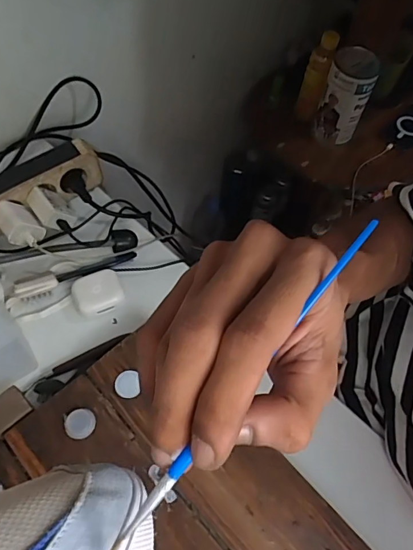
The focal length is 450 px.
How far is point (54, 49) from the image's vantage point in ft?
2.74

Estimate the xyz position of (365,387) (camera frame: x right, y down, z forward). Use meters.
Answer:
(0.181, 0.128, 0.506)

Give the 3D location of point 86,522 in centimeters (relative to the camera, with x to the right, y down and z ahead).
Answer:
(-4.9, 10.1, 18.5)

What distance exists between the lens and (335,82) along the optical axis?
2.610 ft

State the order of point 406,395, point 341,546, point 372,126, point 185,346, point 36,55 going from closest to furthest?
point 185,346 → point 341,546 → point 406,395 → point 36,55 → point 372,126

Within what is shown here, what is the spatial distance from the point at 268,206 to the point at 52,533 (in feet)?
3.55

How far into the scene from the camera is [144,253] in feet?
1.87

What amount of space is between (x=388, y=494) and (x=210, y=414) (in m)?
0.39

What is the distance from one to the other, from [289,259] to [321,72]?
0.80 metres

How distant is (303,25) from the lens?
993 millimetres

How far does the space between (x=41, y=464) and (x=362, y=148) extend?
828mm

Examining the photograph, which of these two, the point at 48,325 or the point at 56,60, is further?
the point at 56,60

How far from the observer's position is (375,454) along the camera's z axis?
18.39 inches

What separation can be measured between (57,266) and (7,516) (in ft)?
1.32

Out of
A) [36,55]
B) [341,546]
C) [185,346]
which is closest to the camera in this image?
[185,346]

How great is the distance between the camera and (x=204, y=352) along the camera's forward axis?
0.525 ft

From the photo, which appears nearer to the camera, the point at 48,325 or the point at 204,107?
the point at 48,325

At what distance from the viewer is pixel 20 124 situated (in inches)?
25.84

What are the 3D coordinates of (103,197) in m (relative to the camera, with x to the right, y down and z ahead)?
(-0.139, -0.105, 0.613)

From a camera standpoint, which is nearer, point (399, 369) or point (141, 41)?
point (399, 369)

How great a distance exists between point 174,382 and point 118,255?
1.332 feet

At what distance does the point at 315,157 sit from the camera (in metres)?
0.90

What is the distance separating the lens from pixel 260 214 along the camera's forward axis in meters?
1.21
